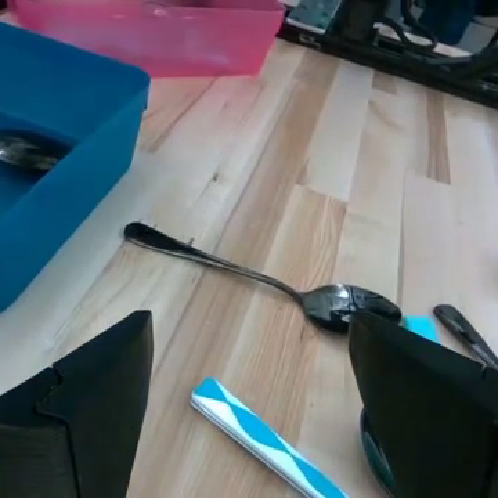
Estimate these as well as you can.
**During a right-to-left gripper sweep in the camera's view, is the dark spoon at (317, 296) reached after or before the gripper's present spot?
(1) after (2) before**
(2)

**Sorting by position in the frame with the highest in the image listed first, which of the teal-striped spoon handle at (259, 440) or the dark spoon at (317, 296) comes first?
(1) the teal-striped spoon handle (2) the dark spoon**
(2)

